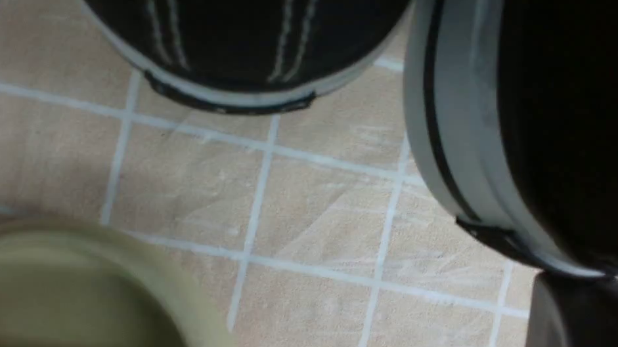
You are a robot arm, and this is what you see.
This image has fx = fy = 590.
How far off is the surface at <172, 342> from whoever took this picture? (Unit: cm) Round it. Say it as you would aloud.
nineteen centimetres
How much distance separates the camera from the surface at <310, 301>? (Unit: cm) Round it. Say it as you would aloud.
twenty-one centimetres
What's the camera depth reading for the surface at <253, 226>? (Unit: cm) Round it. Say it as you would aloud.
twenty-one centimetres
So how far away from us is the surface at <303, 303> in this picture? (Unit: cm) Round it. Say it as you would aloud.
twenty-one centimetres
